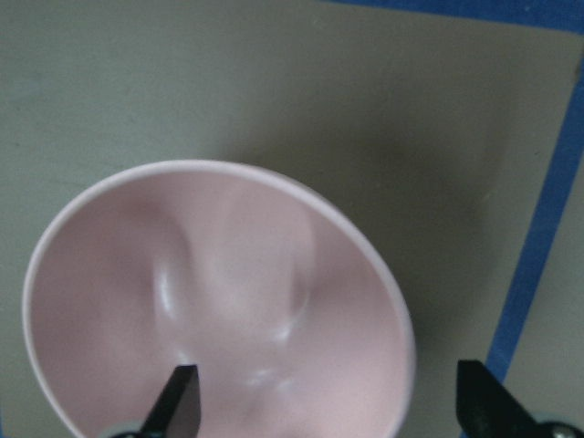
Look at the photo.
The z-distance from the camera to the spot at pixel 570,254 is 15.8 centimeters.
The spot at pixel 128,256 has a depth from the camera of 15.8 centimeters.
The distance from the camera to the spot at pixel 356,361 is 14.8 centimeters.
